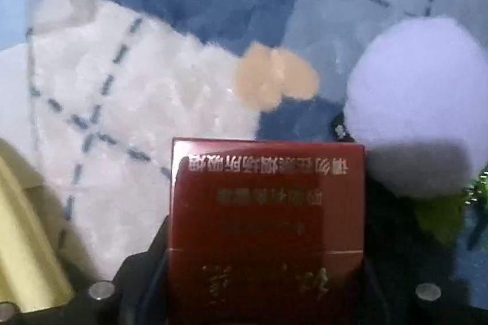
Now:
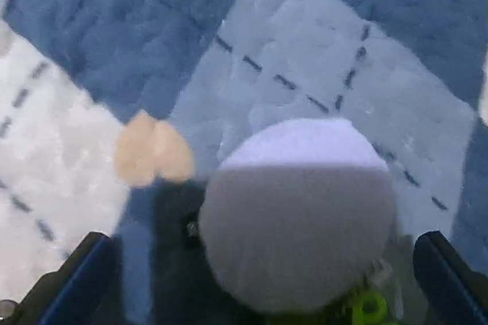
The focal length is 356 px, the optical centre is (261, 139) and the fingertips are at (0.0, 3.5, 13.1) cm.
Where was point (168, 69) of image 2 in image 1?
[269, 4]
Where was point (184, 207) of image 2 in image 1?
[316, 120]
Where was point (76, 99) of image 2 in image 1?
[183, 44]
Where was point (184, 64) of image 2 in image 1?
out of view
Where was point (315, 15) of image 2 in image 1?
out of view
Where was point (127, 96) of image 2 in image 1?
[236, 32]
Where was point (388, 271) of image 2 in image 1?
out of view
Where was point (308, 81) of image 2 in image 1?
out of view
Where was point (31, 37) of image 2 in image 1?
out of view
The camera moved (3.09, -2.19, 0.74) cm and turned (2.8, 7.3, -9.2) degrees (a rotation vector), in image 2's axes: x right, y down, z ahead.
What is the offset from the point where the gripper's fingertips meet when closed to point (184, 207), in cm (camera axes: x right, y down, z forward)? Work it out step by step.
Same point in image 1: (316, 120)
Lens distortion: small
Corrected for the turn = (316, 120) rotated by (-2.8, -7.3, 9.2) degrees = (271, 143)
Disparity in x = 271 - 184 = 87 px
Pixels from centre = 271 - 261 = 10 px
Depth = (focal length · move right - pixels from centre · move ahead) / disparity = (356 · 3.09 - 10 · 0.74) / 87 = (1100.04 - 7.4) / 87 = 1092.64 / 87 = 12.6 cm
Right of the camera = (x - centre x) · depth / focal length = (184 - 261) · 12.6 / 356 = -2.7 cm
Down from the camera = (y - centre y) · depth / focal length = (207 - 139) · 12.6 / 356 = 2.4 cm
Offset = (right, down, depth) - fingertips = (-2.7, 2.4, 12.6) - (0.0, 3.5, 13.1) = (-2.7, -1.1, -0.5) cm
Between the fingers? maybe
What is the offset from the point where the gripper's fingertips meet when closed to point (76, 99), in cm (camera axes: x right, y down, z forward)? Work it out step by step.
Same point in image 1: (183, 44)
Lens distortion: too large to triangulate
Estimated depth ≈ 12.6 cm
Right of the camera ≈ -7.3 cm
Down from the camera ≈ -1.6 cm
Offset = (right, down, depth) - fingertips = (-7.3, -1.6, 12.6) - (0.0, 3.5, 13.1) = (-7.3, -5.1, -0.5) cm
Between the fingers? no
